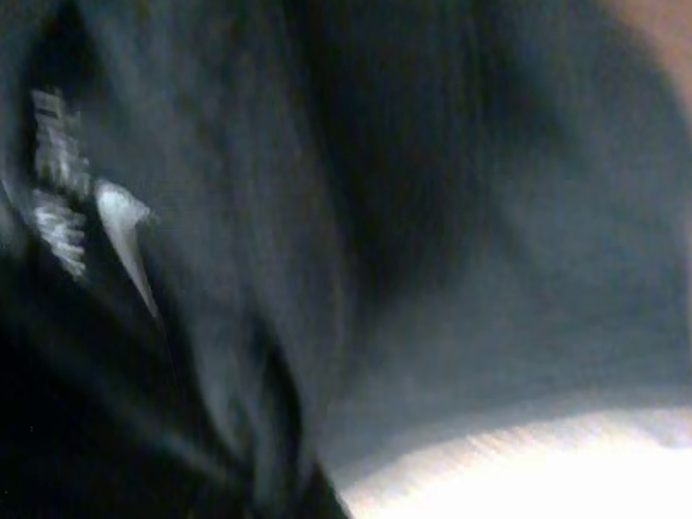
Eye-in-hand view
Question: distance from camera to the surface at [658, 69] in millimetres? Number only.
Answer: 112

Question: distance from camera to the surface at [571, 411] in millimetres? Number only.
Answer: 132

Question: distance from camera to the surface at [641, 9] in millimetres? Number only.
Answer: 112

